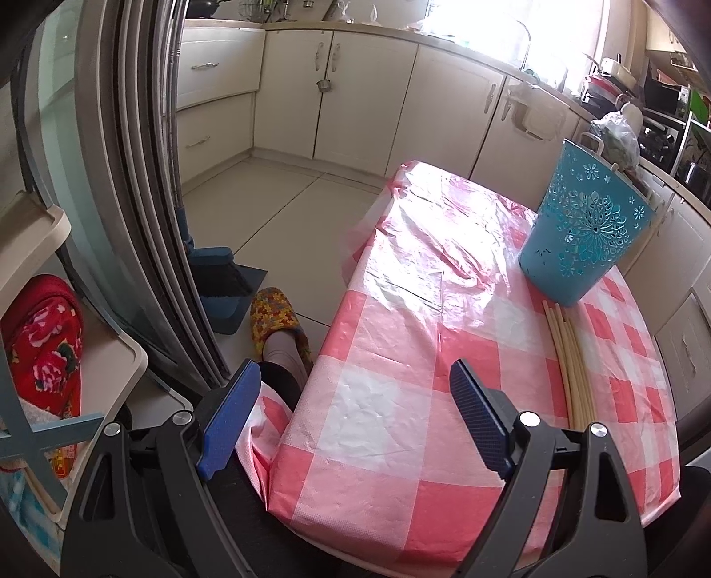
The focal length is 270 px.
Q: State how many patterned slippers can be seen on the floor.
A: One slipper
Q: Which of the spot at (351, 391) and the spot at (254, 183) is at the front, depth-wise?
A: the spot at (351, 391)
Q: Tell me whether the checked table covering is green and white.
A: No, the checked covering is red or pink and white.
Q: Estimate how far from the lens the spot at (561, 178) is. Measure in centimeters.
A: 20.2 centimeters
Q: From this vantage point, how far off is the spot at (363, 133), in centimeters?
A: 109.7 centimeters
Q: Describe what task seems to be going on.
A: The gripper seems to be reaching toward the thin wooden sticks on the table, perhaps to pick them up and put them in the holder.
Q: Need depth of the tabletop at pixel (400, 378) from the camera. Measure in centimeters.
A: 15.5 centimeters
